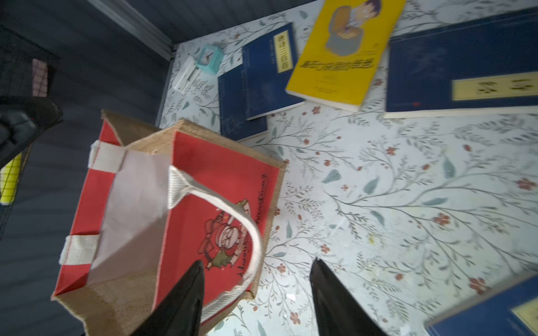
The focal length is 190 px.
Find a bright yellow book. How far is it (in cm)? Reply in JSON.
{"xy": [335, 69], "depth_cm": 35.3}
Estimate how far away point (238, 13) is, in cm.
49.8
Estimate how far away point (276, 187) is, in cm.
36.9
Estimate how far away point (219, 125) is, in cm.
49.3
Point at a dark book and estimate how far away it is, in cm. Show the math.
Location: (464, 68)
Endpoints: (459, 23), (463, 114)
Span in the image = sqrt((463 - 459)^2 + (114 - 23)^2) = 91 px
Real span: about 13.3 cm
Depth = focal length * real span / span in the image = 190 * 13.3 / 91 = 27.8 cm
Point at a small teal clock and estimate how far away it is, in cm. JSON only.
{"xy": [211, 55], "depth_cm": 51.5}
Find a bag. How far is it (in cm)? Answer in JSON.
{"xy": [122, 260], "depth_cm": 29.6}
